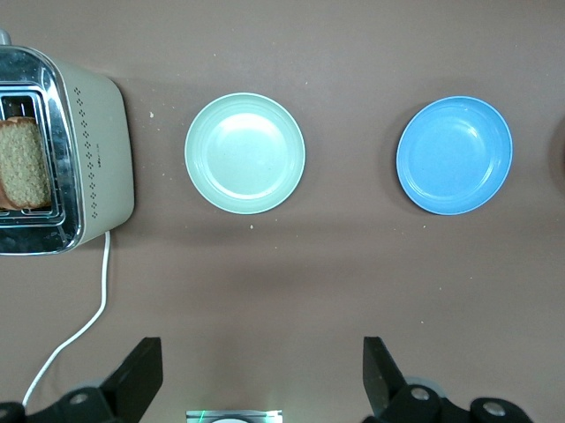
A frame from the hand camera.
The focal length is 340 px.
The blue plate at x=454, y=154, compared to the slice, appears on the right side in the image.
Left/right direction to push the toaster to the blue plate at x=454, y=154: right.
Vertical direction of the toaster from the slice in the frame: up
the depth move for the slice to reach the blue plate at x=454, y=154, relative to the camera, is farther
